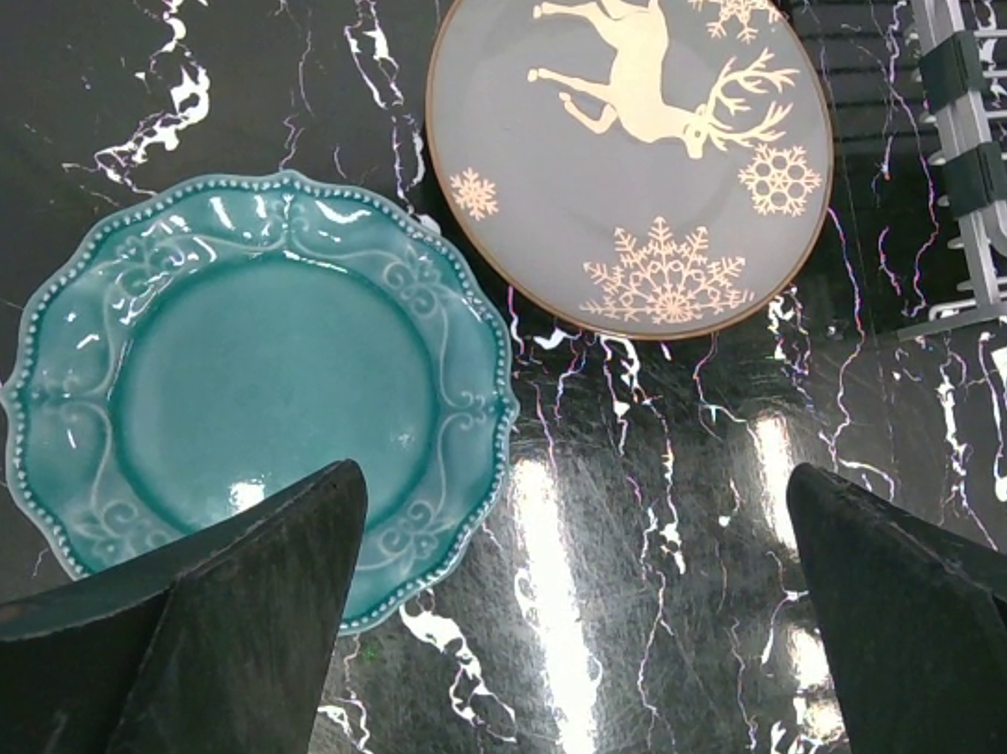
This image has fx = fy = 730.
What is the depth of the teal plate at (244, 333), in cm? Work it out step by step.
Physical size: about 20.0 cm
Edge pixels: (20, 342), (506, 439)
Size in the image = sqrt((506 - 20)^2 + (439 - 342)^2) = 496 px
Distance = focal length * physical size / size in the image = 730 * 20.0 / 496 = 29.4 cm
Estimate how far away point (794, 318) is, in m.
0.408
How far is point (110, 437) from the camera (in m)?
0.301
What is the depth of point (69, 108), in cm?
31.9
